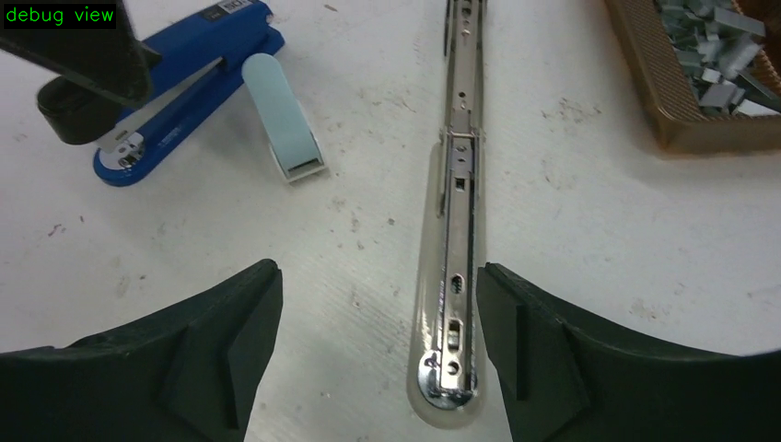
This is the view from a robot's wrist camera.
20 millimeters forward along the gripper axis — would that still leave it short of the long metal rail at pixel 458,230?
Yes
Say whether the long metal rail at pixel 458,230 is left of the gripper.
No
